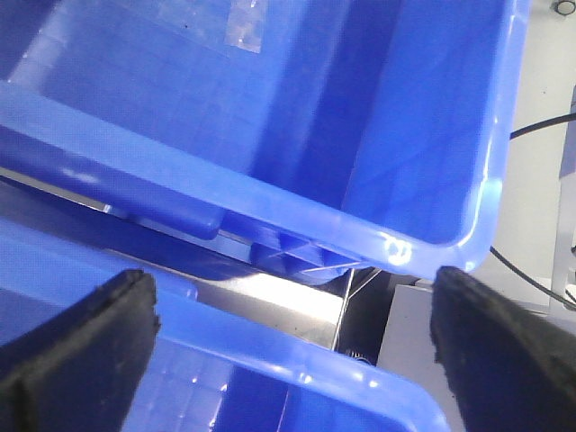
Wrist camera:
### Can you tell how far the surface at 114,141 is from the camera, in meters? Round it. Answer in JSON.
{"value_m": 0.18}

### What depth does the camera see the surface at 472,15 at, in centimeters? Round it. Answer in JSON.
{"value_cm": 27}

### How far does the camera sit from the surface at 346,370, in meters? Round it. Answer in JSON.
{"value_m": 0.18}

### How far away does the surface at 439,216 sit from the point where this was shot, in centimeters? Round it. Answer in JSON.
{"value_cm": 22}

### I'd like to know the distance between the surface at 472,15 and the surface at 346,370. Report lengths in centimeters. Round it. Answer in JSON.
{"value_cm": 22}

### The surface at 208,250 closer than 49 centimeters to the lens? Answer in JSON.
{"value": true}

